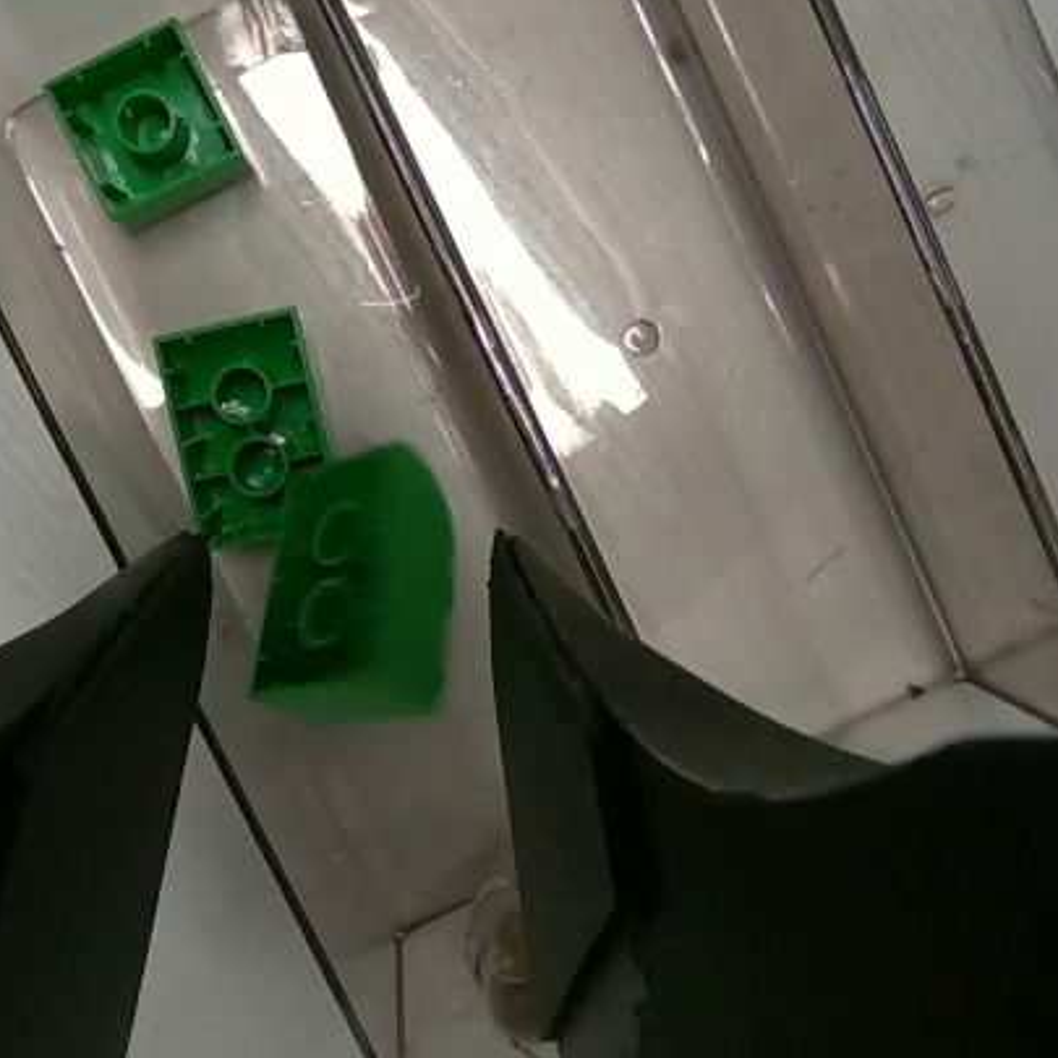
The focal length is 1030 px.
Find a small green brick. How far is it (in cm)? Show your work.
Position in the image: (147, 129)
Opposite edges: (110, 52), (186, 204)
Span in pixels = √((186 - 110)² + (204 - 52)²) = 170 px
True span ≈ 3.4 cm
Depth = focal length × true span / span in pixels = 1030 × 3.4 / 170 = 20.6 cm
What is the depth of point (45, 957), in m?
0.081
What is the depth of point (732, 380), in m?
0.244
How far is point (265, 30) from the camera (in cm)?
23.6
